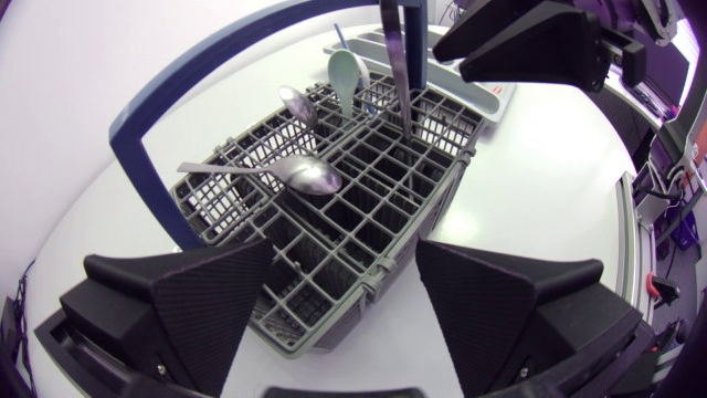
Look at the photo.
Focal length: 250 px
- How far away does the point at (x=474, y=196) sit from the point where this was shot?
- Maybe 27.3 cm.
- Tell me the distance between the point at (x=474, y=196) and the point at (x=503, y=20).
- They're about 20.3 cm apart.
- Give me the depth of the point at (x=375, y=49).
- Close to 46.9 cm.
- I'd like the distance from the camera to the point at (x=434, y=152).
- I'd say 16.5 cm.
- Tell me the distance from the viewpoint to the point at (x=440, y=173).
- It's about 15.7 cm away.
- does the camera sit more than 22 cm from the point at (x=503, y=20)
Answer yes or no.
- no
